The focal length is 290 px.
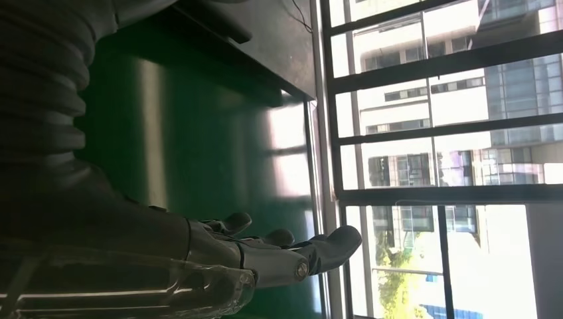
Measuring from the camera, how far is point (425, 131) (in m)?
2.136

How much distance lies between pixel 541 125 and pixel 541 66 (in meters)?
0.383

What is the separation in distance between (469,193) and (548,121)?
0.651 meters

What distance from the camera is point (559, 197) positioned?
176.1 cm

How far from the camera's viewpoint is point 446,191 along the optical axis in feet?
6.703

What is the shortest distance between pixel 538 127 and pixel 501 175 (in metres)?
0.369

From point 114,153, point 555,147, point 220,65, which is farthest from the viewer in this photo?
point 555,147

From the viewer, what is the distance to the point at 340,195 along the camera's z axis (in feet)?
7.848

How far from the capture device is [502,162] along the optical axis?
6.367 ft

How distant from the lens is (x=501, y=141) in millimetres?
1945

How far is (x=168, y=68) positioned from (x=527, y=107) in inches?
92.74

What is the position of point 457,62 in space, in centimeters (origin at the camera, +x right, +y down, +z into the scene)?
(125.8, -71.9, 201.0)

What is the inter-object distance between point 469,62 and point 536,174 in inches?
34.23

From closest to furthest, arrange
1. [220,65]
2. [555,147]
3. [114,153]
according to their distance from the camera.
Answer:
1. [114,153]
2. [220,65]
3. [555,147]

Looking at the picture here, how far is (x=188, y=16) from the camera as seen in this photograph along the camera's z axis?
0.348m

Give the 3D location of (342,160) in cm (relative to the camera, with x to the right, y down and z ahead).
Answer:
(52.7, -2.5, 242.3)

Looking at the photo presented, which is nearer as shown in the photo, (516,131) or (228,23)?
(228,23)

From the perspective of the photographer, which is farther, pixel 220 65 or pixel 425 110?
pixel 425 110

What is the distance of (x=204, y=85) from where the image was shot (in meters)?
0.422

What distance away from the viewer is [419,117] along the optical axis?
215.6 cm

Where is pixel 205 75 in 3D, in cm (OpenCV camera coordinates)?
(-11.2, -13.1, 42.4)

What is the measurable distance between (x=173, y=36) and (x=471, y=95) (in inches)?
88.10
